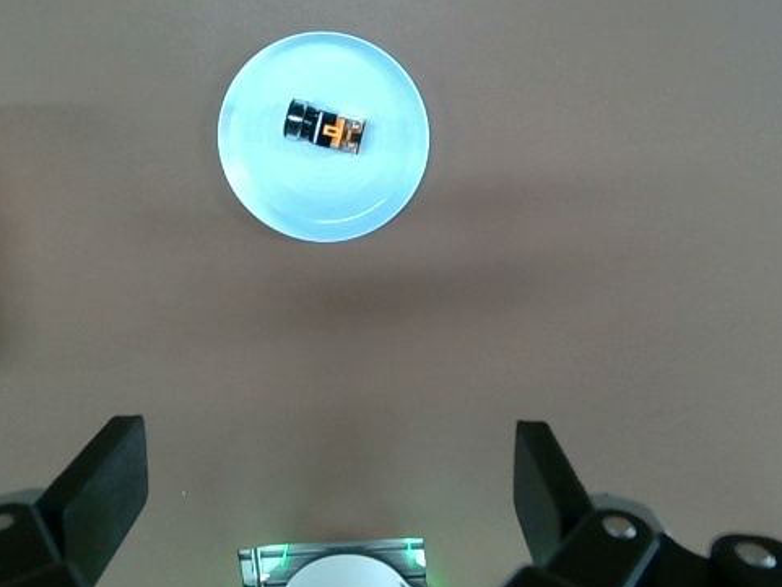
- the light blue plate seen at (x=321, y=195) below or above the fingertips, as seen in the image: Above
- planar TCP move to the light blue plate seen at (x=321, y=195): Left by 0.037 meters; up by 0.022 meters
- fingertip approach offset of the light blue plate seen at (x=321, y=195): 0.420 meters
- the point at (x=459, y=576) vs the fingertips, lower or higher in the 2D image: Lower
